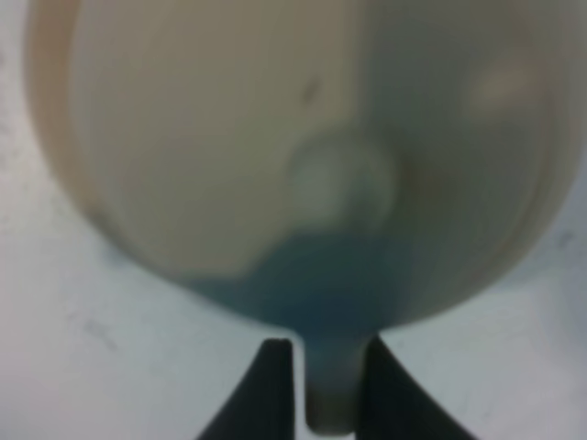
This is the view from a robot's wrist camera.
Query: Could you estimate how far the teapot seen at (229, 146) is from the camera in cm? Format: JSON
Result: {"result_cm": 13.9}
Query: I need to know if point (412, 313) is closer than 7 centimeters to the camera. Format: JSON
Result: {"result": false}
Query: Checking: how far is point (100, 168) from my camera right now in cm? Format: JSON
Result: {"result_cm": 13.8}
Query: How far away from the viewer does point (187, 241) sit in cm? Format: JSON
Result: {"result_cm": 14.7}
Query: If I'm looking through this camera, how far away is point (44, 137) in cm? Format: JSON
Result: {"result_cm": 13.4}
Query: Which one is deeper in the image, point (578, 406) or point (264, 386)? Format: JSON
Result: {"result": "point (578, 406)"}
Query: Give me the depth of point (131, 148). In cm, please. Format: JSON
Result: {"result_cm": 13.7}
